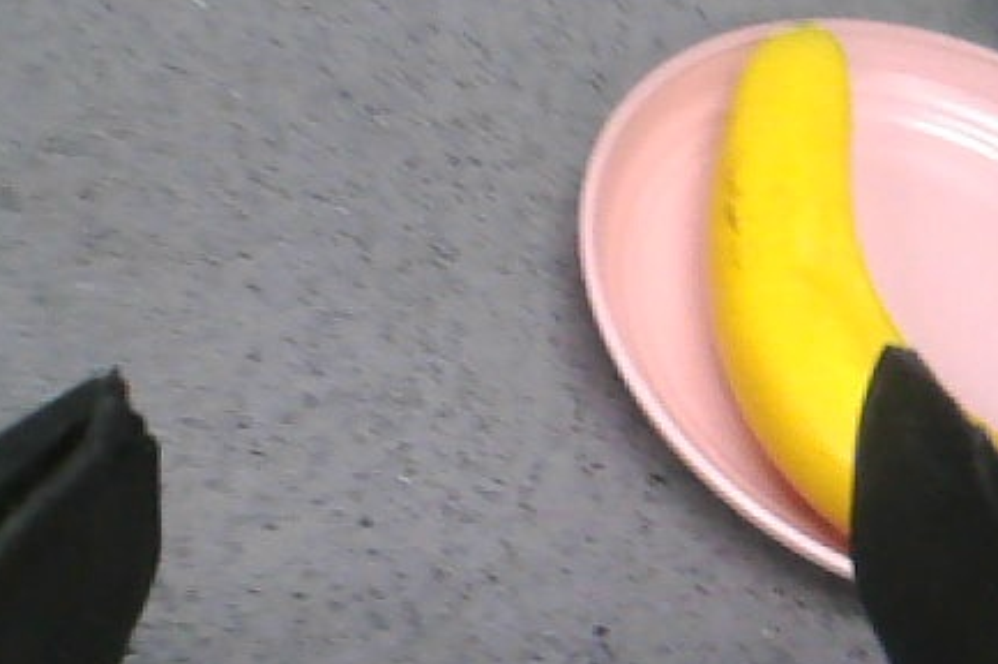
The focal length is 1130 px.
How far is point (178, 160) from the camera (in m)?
0.327
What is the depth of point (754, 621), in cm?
26.4
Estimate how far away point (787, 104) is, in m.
0.317
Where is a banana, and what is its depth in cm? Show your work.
Location: (800, 317)
Endpoints: (713, 304), (866, 271)
Span in the image = sqrt((866 - 713)^2 + (304 - 271)^2) = 157 px
True span: about 3.8 cm
Distance = focal length * true span / span in the image = 1130 * 3.8 / 157 = 27.4 cm
